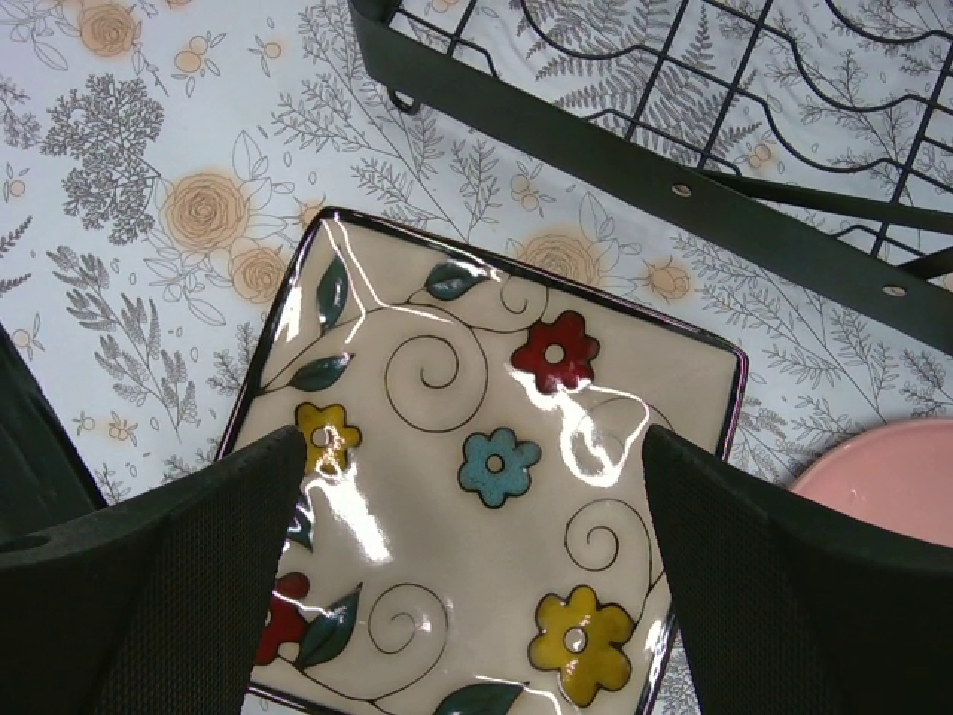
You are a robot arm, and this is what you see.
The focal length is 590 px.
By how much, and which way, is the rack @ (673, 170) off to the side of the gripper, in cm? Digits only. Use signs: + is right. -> +7.5
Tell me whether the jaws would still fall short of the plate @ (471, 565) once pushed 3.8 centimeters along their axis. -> No
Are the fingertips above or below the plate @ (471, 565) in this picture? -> Above
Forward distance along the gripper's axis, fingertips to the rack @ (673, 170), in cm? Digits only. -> 11.7
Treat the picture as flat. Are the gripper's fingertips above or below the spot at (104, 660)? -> Above
